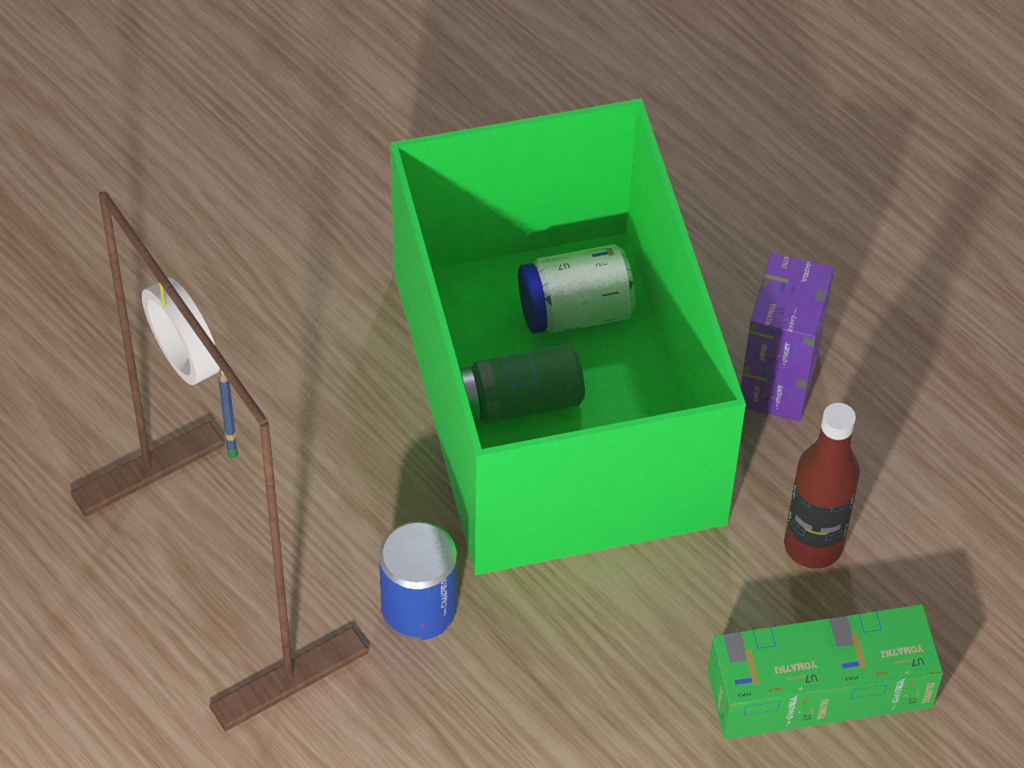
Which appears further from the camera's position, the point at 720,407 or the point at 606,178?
the point at 606,178

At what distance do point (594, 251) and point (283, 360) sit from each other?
0.342 m

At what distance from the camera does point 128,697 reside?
2.794 meters

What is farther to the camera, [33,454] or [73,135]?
[73,135]

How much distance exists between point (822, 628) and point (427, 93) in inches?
32.09

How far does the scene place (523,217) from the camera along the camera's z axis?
3043 mm

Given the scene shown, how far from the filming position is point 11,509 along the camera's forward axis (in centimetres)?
290.9

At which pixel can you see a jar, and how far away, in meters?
(576, 289), 2.979 meters

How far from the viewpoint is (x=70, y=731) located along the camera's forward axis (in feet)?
9.096

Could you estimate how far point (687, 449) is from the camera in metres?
2.773

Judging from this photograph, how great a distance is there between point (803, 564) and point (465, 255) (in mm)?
501

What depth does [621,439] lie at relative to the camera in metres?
2.730

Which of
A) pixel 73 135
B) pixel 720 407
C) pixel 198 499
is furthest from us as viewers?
pixel 73 135

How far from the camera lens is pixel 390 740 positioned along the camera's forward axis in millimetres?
2773

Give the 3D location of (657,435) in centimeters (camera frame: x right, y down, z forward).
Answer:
(13.7, 4.9, 273.9)

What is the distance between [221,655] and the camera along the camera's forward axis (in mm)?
2821

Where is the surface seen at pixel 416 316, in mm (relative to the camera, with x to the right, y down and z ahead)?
(-97, -69, 2953)

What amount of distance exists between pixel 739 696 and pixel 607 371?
435mm
